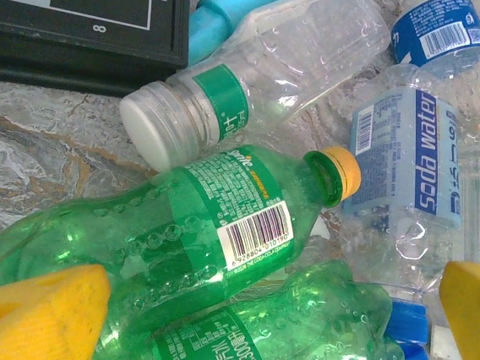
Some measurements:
Using the green bottle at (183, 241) as the baseline, is the yellow cap at (345, 161) farther from the camera or closer to it?
A) closer
B) farther
Answer: B
Which direction in the image, down or up, should the green bottle be moved toward the yellow cap at (345, 161)?
A) up
B) down
Answer: A
In comparison with the yellow cap at (345, 161), is the green bottle positioned left or right in the photo?
A) left
B) right
Answer: A
